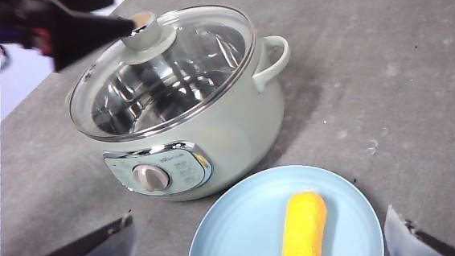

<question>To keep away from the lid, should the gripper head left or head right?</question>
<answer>right</answer>
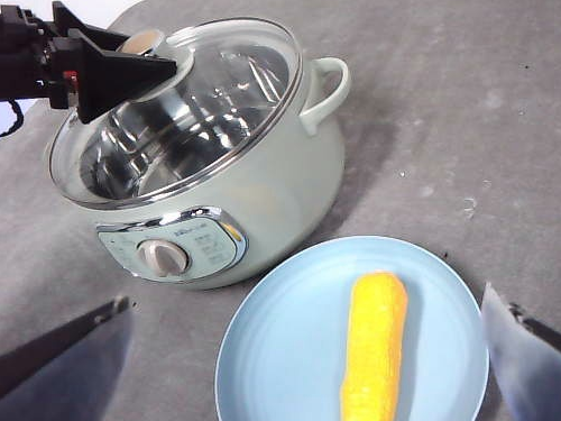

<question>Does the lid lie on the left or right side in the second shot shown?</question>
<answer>left</answer>
